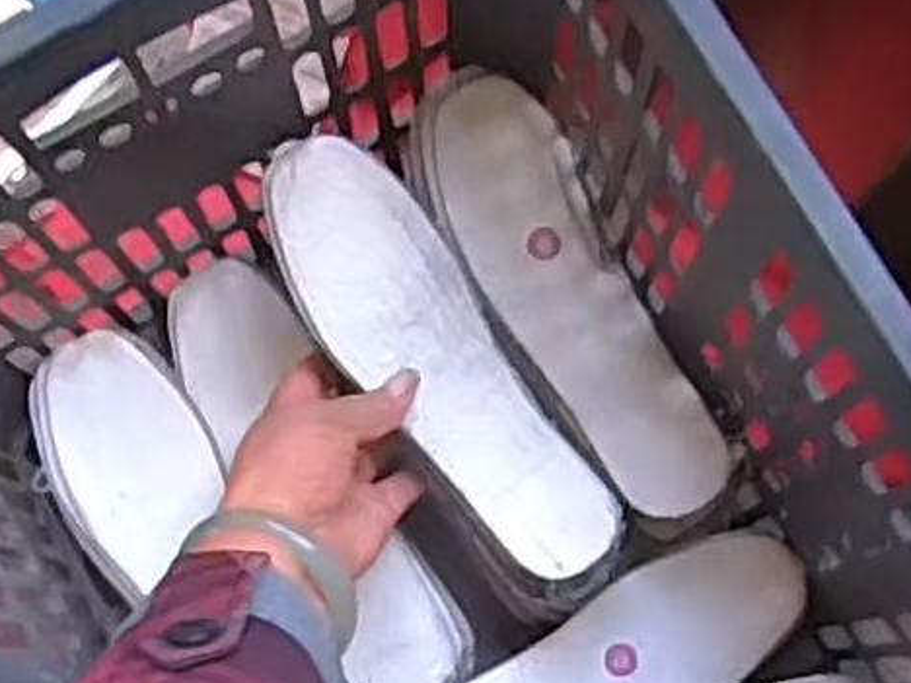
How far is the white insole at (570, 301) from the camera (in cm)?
58.1
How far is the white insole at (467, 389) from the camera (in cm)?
56.2
